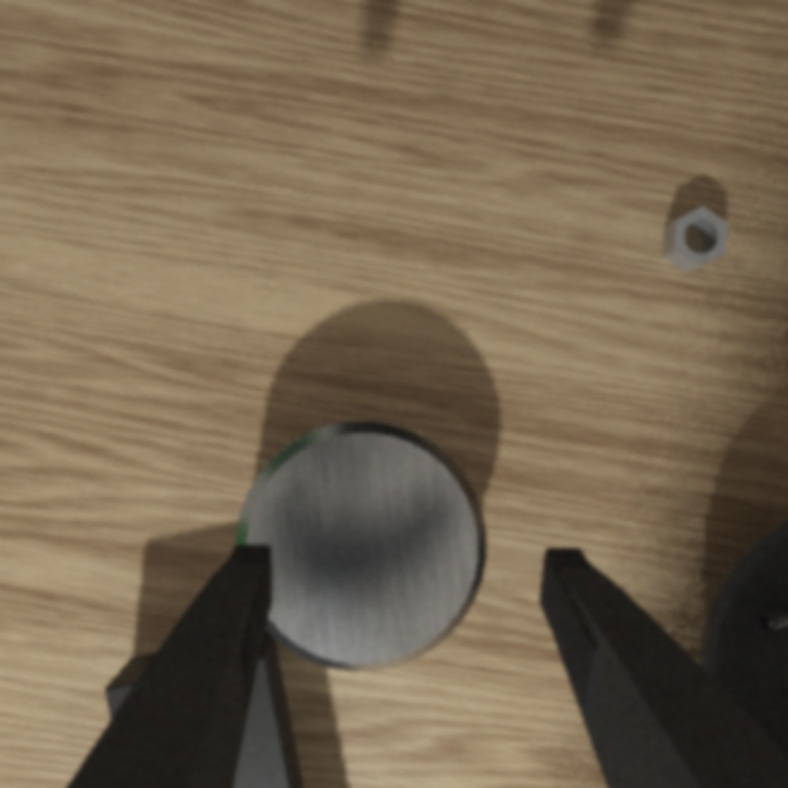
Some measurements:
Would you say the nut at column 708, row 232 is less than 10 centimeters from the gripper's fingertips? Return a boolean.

false

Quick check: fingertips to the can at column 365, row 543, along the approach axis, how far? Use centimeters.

7.4 centimeters

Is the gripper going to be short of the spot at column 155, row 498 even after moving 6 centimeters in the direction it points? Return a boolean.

true

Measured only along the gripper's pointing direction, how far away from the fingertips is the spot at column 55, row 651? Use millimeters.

88 millimeters

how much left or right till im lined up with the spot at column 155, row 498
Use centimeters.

8.8 centimeters left

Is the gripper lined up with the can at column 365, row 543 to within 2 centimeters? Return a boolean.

false

